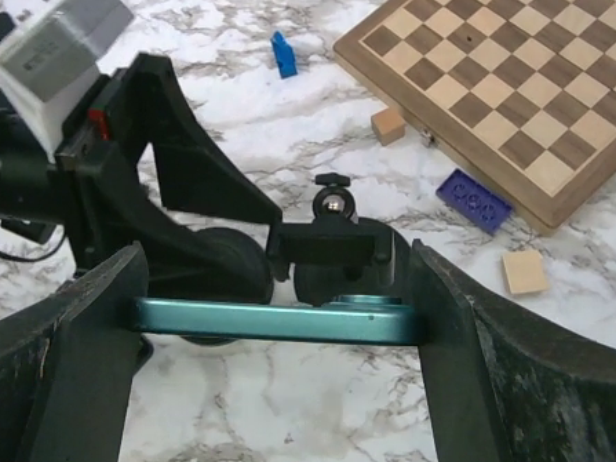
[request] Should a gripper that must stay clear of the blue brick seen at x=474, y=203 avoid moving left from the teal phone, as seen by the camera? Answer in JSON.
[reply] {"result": "no"}
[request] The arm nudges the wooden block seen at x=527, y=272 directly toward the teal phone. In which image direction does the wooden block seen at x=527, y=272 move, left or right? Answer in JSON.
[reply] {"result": "left"}
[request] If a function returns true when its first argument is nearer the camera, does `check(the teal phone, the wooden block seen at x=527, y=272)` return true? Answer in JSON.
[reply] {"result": "yes"}
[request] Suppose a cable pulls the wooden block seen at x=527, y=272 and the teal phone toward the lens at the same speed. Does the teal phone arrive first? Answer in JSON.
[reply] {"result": "yes"}
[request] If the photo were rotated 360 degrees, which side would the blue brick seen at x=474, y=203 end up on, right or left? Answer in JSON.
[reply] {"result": "right"}
